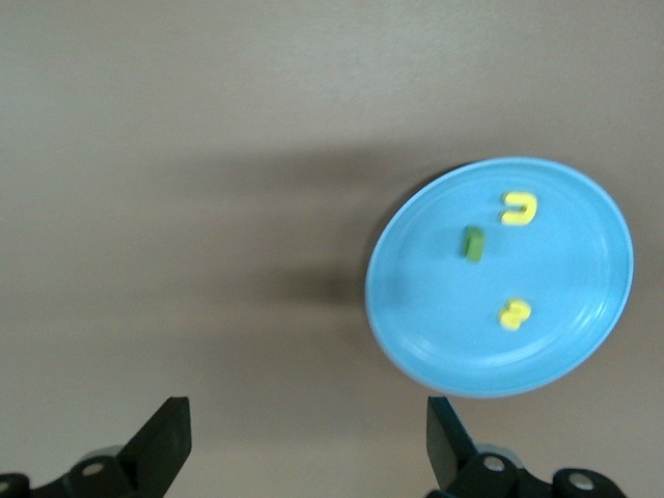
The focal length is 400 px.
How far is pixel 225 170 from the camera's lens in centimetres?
30.4

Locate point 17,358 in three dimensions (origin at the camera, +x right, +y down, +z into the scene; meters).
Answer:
(-0.296, 0.098, 0.371)

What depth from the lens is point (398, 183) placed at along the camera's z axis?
11.92 inches

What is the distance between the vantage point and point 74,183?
31.2cm

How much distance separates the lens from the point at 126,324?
0.35 metres

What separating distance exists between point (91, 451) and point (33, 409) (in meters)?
0.07

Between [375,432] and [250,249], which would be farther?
[375,432]

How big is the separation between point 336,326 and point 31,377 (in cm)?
29.6

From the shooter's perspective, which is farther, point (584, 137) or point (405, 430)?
point (405, 430)

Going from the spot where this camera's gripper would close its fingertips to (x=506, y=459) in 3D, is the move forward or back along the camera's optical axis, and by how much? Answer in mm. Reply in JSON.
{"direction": "back", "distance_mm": 60}

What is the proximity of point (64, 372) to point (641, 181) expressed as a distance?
0.52 m

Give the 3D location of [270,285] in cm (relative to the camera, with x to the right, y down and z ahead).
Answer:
(-5.4, 2.7, 33.6)

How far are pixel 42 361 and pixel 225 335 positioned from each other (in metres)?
0.18

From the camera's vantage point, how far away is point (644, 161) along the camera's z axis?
29.1 cm

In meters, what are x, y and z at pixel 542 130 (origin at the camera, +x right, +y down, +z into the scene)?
(0.148, -0.088, 0.286)

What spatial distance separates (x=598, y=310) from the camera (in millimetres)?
315

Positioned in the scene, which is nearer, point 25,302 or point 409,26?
point 409,26

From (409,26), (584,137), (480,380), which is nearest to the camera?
(409,26)

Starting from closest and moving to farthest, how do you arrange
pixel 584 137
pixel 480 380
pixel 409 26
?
pixel 409 26
pixel 584 137
pixel 480 380

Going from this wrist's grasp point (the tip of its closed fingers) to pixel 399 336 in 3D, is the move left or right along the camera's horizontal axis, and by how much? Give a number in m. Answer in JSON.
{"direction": "right", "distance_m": 0.064}

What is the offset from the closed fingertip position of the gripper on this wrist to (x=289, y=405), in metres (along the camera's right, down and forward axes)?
(-0.032, 0.081, 0.214)

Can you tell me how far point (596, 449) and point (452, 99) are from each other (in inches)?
14.02

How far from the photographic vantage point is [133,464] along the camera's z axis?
0.11 metres

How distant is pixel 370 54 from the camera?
0.27 m

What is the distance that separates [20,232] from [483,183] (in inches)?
14.62

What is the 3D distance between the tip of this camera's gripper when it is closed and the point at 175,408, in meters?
0.05

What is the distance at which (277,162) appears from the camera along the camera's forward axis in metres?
0.30
